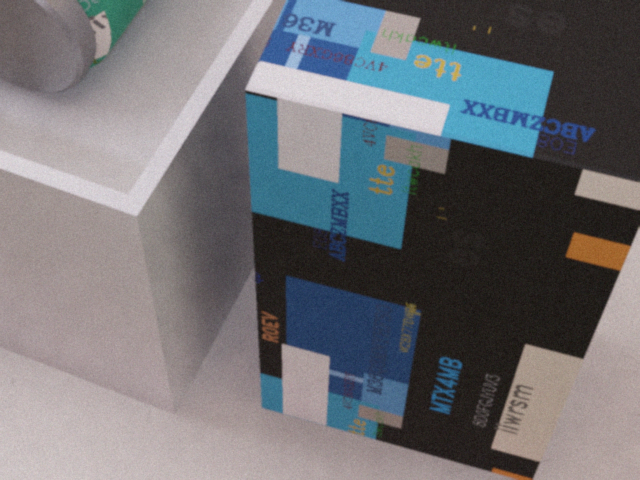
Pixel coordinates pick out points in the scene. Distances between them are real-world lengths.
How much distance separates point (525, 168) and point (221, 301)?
17.8 centimetres

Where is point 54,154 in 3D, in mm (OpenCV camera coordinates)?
(-111, -36, 472)

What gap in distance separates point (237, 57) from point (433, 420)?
0.136 meters

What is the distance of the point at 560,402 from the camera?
0.345 m

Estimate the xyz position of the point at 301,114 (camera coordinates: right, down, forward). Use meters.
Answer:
(-0.004, -0.030, 0.274)

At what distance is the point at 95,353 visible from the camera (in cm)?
39.2

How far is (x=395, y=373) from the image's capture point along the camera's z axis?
0.360m

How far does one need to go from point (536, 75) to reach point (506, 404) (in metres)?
0.122

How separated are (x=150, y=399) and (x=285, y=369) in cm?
5.7

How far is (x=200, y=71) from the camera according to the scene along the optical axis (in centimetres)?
50.1

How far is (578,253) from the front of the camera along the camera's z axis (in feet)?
0.934

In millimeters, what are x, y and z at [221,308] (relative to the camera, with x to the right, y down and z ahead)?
(-37, 25, 420)

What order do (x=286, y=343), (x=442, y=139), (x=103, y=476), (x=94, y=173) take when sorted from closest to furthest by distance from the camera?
(x=442, y=139), (x=286, y=343), (x=103, y=476), (x=94, y=173)

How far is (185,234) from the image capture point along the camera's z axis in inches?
13.91

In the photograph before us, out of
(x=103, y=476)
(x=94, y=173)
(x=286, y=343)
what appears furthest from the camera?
(x=94, y=173)

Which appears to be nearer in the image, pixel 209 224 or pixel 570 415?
pixel 209 224

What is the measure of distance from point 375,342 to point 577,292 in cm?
7.4

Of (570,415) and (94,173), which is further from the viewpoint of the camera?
(94,173)

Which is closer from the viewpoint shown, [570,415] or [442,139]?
[442,139]

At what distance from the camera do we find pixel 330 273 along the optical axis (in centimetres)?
32.5

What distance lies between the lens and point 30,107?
487 mm

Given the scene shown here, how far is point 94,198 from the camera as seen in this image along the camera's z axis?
1.026ft

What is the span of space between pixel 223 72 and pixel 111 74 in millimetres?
172
